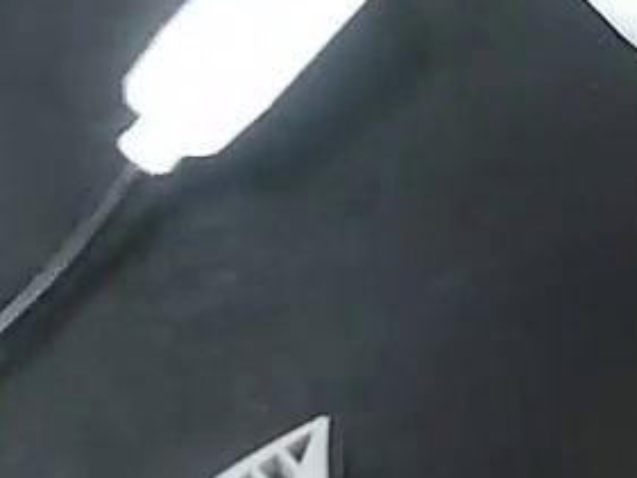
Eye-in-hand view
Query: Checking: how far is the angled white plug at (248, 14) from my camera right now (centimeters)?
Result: 19.0 centimeters
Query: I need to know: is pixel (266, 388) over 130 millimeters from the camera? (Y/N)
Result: Y
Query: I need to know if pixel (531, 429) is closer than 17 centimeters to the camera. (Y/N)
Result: N
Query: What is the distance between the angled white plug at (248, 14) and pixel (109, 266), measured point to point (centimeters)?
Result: 5.9 centimeters
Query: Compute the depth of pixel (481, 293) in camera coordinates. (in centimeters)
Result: 21.5 centimeters
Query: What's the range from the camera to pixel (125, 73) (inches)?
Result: 8.5 inches
